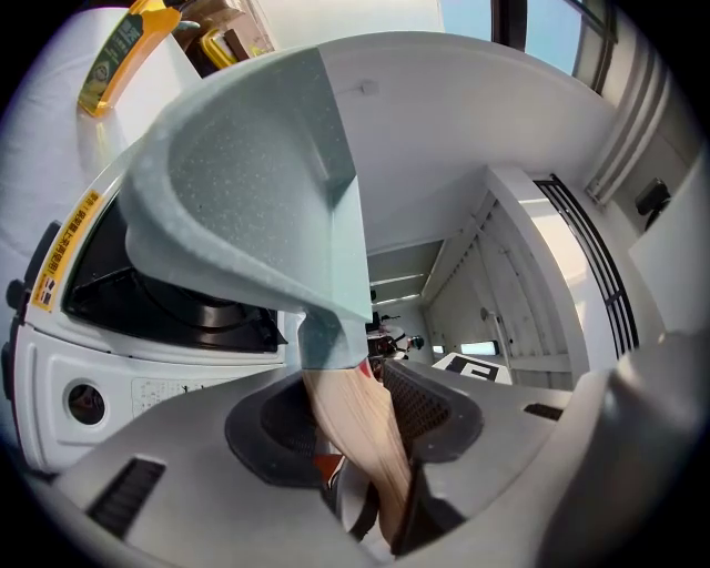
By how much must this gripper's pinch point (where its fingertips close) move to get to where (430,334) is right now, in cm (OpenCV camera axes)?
(211.9, 140.8, 424.5)

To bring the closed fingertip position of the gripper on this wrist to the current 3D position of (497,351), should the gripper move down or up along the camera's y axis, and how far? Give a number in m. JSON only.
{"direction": "down", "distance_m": 0.794}

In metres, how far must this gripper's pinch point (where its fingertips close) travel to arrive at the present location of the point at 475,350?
2.856

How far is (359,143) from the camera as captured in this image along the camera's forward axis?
1.077 meters

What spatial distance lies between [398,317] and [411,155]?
12.836 ft

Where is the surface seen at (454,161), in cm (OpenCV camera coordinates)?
(94.1, -115.2, 124.8)

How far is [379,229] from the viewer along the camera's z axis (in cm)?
202.1

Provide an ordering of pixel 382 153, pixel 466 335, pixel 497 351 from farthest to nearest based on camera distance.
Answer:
pixel 466 335 > pixel 497 351 > pixel 382 153

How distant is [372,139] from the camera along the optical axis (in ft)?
3.450

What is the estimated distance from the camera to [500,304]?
188.0cm

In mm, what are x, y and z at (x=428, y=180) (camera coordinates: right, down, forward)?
(734, -1022, 1442)

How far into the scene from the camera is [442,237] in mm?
2351

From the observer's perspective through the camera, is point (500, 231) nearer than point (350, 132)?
No

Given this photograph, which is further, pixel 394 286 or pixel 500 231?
pixel 394 286

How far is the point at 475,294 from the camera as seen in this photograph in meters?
2.561

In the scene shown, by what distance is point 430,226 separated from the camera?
2.102 meters

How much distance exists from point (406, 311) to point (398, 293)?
54.5 centimetres

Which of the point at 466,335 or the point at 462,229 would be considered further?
the point at 466,335

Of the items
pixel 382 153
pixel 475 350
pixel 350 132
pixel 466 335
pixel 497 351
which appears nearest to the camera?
pixel 350 132

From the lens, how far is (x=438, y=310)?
14.491 ft

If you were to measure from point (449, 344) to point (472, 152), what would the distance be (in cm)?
416.3

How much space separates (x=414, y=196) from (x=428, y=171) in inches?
12.48

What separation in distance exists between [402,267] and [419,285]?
1.249m

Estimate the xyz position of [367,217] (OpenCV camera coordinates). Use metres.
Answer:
(0.143, -0.733, 1.824)

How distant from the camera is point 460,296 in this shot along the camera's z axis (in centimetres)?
315.8

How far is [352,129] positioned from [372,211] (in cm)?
87.0
